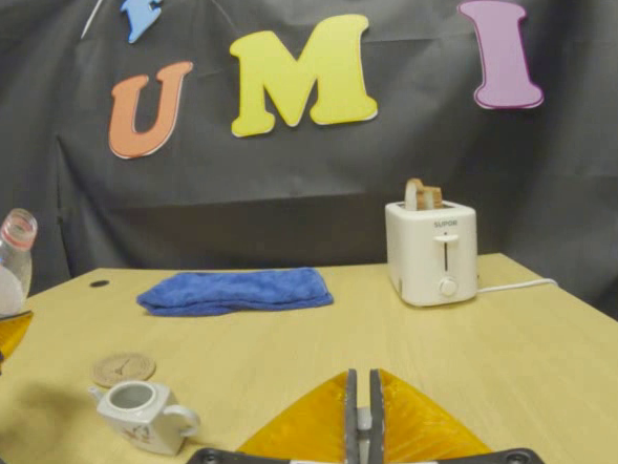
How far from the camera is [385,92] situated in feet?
2.19

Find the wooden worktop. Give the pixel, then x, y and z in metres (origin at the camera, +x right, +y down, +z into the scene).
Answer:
(533, 363), at (0.232, 0.157, 0.283)

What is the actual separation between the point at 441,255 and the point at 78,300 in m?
0.74

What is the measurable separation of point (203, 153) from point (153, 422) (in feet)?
2.44

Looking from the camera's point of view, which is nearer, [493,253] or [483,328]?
[483,328]

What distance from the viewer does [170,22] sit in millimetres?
809

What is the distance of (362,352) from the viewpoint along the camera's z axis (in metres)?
0.39

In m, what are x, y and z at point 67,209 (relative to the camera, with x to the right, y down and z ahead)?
(-0.772, -0.091, 0.896)

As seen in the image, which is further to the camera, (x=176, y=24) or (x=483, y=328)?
(x=176, y=24)

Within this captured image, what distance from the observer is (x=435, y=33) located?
595 millimetres

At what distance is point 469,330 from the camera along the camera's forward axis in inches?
15.55

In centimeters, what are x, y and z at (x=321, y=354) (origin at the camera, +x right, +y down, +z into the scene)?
(1.2, 16.4, 38.9)

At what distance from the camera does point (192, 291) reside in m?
0.60

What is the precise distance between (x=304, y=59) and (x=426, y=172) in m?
0.41

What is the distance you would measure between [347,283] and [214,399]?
0.40 metres

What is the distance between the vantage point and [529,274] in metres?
0.56

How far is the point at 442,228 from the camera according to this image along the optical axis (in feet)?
1.54

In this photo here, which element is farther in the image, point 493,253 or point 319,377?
point 493,253
